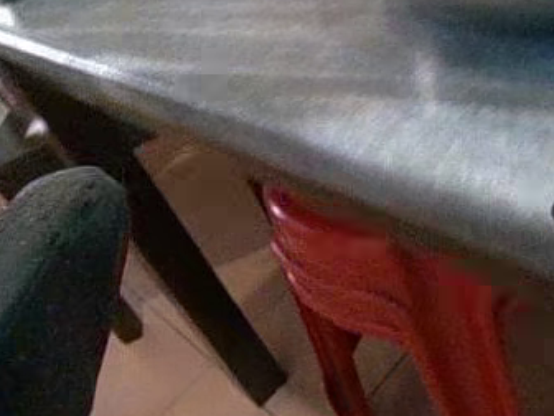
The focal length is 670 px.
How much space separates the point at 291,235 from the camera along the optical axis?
0.565 m

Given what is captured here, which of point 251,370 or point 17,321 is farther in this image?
point 251,370

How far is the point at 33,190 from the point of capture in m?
0.086

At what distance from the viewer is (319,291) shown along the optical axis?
0.573 meters

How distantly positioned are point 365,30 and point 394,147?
58 millimetres

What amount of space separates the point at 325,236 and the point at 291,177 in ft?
1.204

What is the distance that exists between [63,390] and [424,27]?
13.8cm

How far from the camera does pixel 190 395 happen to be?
1.155 metres

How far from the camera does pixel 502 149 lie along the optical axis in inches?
5.22

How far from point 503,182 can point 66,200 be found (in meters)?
0.081

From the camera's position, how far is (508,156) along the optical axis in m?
0.130

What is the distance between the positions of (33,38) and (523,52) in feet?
0.869

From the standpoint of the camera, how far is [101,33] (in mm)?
295

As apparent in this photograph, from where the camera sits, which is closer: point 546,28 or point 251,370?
point 546,28

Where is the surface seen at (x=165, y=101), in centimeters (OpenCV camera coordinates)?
(-3.6, -3.5, 22.0)

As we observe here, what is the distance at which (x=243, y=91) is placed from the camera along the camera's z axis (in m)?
0.195

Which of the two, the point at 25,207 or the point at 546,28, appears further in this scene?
the point at 546,28

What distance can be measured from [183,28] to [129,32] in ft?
0.120

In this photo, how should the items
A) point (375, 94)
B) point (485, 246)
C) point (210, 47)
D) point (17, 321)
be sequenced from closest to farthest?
1. point (17, 321)
2. point (485, 246)
3. point (375, 94)
4. point (210, 47)

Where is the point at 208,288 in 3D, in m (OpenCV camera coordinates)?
(-0.090, 0.105, 0.899)

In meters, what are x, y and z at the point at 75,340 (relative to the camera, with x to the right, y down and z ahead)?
(-0.023, 0.015, 0.081)

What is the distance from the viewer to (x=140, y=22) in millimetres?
282

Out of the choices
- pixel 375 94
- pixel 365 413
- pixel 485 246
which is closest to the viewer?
pixel 485 246
